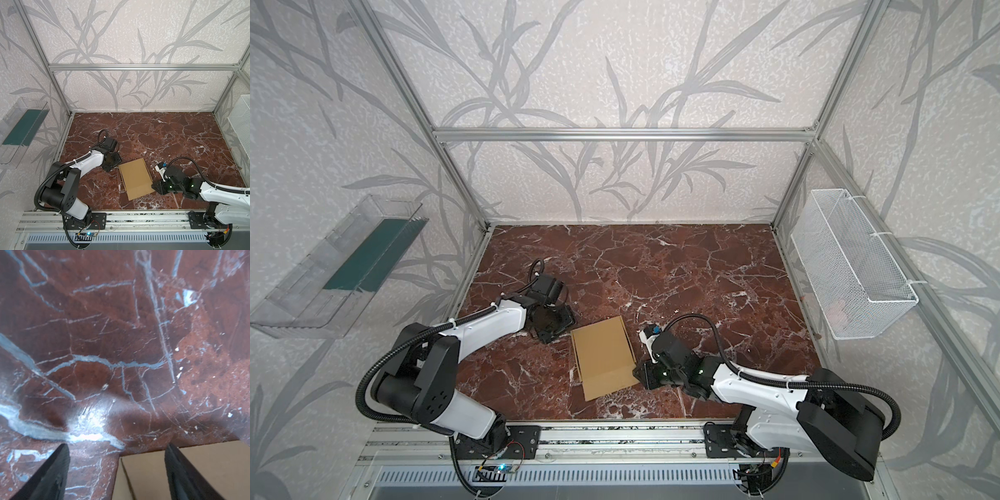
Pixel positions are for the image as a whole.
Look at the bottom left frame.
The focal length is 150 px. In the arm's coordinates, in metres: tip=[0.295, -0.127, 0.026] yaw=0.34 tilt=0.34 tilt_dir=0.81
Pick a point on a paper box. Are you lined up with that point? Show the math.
Paper box: at (144, 474)
Going straight down, the gripper lands at: (107, 431)
Gap right in the image ~ 0.023 m
Gap up in the image ~ -0.028 m
Image right, in the arm's axes = (cos(yaw), sin(yaw)) = (cos(0.34), sin(0.34)) = (0.943, 0.333)
Image up, in the arm's axes = (-sin(yaw), cos(yaw)) = (-0.333, 0.943)
Move = gap right * image right + gap up * image up = 0.023 * (0.943, 0.333) + (-0.028) * (-0.333, 0.943) = (0.031, -0.019) m
New position = tip + move = (0.295, -0.127) + (0.031, -0.019) = (0.326, -0.146) m
Length of the move = sqrt(0.031**2 + (-0.019)**2) = 0.036 m
Lined up (within 0.02 m)? 0.036 >= 0.02, so no
